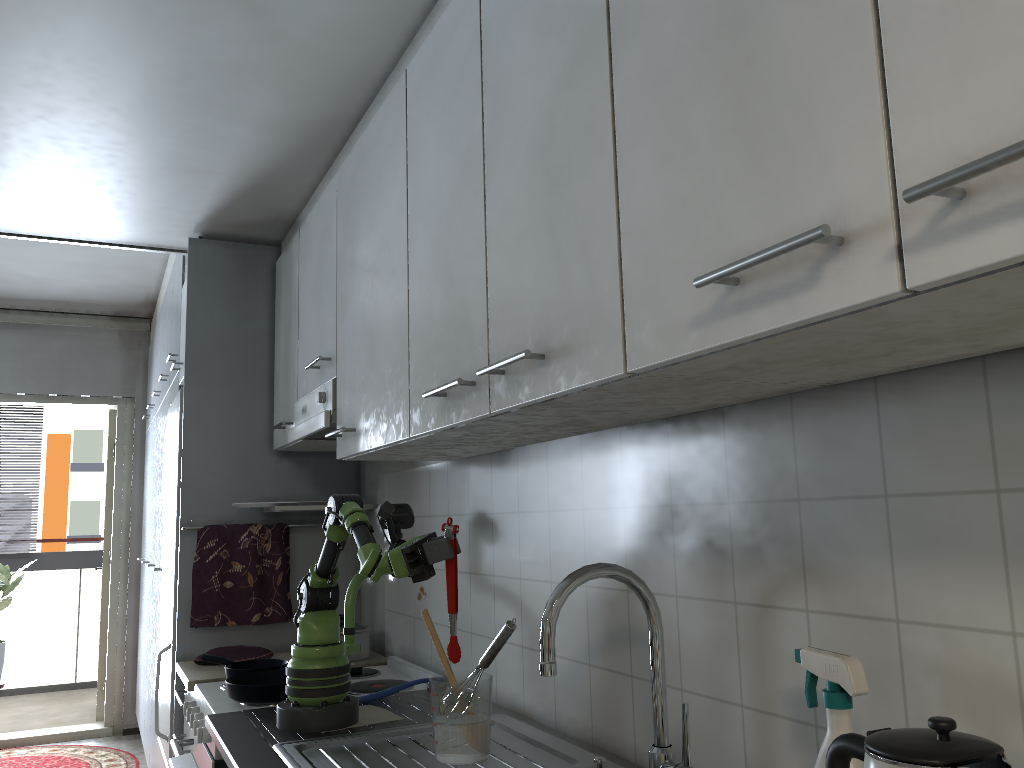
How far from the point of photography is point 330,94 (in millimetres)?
2138

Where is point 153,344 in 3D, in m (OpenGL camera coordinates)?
(-2.301, 0.253, -5.603)

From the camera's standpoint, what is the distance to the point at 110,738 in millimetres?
5679

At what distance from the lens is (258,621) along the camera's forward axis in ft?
9.711

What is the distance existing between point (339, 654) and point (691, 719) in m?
0.848

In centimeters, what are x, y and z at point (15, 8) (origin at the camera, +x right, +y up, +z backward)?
(-99.6, 75.4, -175.2)

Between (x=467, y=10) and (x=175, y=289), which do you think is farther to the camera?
(x=175, y=289)

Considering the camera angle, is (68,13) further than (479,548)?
No

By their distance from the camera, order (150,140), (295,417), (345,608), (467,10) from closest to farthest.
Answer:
(467,10) < (345,608) < (150,140) < (295,417)

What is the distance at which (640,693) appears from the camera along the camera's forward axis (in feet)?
5.056

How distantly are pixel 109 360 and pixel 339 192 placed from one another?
4369 millimetres

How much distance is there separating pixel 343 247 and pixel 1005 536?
69.39 inches

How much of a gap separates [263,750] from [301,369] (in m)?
1.285

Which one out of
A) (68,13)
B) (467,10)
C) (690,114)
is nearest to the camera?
(690,114)

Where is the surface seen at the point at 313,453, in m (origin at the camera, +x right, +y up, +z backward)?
(-0.724, -0.253, -3.183)

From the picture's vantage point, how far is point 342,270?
2307mm

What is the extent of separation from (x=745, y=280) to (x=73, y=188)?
8.082 ft

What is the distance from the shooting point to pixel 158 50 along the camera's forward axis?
1920 millimetres

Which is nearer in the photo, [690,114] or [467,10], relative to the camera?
[690,114]

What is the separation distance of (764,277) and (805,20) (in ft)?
0.763

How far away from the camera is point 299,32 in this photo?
1.866 m

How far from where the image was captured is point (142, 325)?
19.662ft

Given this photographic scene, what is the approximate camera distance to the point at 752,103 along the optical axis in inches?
33.50
